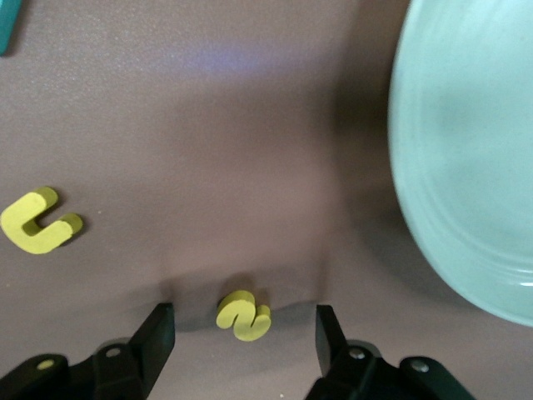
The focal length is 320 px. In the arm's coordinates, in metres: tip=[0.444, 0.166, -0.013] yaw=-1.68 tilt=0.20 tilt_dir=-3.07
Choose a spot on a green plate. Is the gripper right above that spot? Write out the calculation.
Green plate: pixel (466, 167)
Where the gripper would land: (247, 318)
Offset right in the image ≈ 0.094 m
Offset up in the image ≈ 0.079 m
Image right, in the arm's axes = (cos(yaw), sin(yaw)) = (cos(-1.68), sin(-1.68)) = (-0.109, -0.994)
Image up, in the arm's axes = (-sin(yaw), cos(yaw)) = (0.994, -0.109)
Move = offset right · image right + offset up · image up = 0.094 · (-0.109, -0.994) + 0.079 · (0.994, -0.109) = (0.068, -0.102) m
Goal = tip + move = (0.444, 0.166) + (0.068, -0.102) = (0.512, 0.064) m
Distance to move = √(0.068² + (-0.102)²) = 0.123 m
Lined up (within 0.02 m)? 0.123 ≥ 0.02, so no
